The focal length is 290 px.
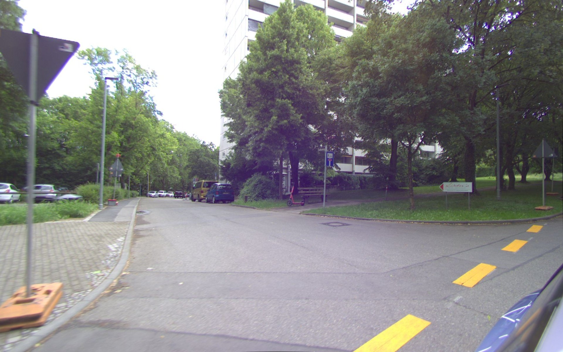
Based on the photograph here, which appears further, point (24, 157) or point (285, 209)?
point (24, 157)

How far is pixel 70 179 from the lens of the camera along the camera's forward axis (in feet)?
179

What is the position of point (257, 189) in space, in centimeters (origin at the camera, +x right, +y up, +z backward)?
(-149, -116, -2094)

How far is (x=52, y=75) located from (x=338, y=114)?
23849 millimetres

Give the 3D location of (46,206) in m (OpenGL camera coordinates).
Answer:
(-8.79, -1.24, -11.08)

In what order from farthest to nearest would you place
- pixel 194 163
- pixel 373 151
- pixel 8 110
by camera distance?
pixel 194 163 > pixel 8 110 > pixel 373 151

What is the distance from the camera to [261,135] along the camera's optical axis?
53.6 ft

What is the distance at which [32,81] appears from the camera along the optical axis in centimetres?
316

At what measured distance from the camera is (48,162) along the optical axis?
5301cm

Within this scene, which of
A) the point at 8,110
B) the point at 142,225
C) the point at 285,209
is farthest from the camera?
the point at 8,110

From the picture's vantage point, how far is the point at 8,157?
154 ft

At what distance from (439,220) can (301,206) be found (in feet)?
22.0

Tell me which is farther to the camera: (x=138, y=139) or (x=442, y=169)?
(x=442, y=169)

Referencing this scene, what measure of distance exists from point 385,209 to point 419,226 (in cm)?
424

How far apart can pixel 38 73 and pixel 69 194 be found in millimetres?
9983

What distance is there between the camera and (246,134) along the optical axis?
1950 centimetres

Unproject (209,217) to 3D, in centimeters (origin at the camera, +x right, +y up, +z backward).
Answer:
(-265, -166, -1127)

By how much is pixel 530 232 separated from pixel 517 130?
19602mm

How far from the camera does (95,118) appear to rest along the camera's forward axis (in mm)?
29357

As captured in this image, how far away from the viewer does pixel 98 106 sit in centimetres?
2869

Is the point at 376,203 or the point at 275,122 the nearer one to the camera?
the point at 376,203

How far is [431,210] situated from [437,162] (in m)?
35.5

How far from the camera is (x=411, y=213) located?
35.6 ft
